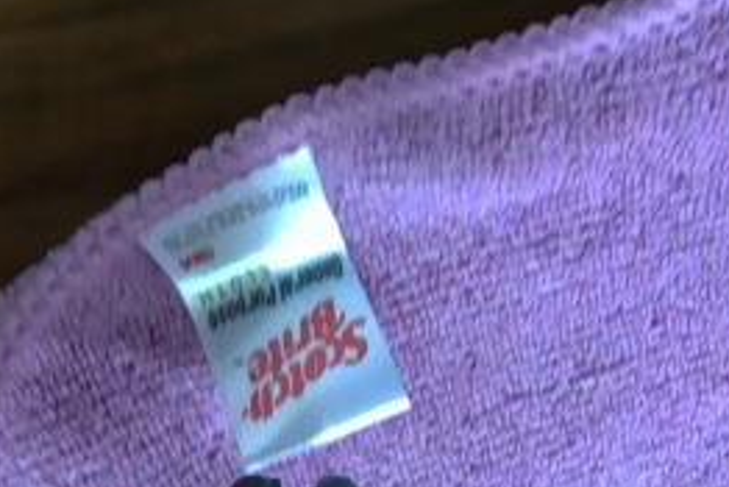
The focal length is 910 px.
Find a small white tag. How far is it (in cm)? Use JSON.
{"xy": [254, 254], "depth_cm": 10.4}
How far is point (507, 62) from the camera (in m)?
0.104
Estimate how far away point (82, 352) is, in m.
0.104
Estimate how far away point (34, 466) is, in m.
0.107
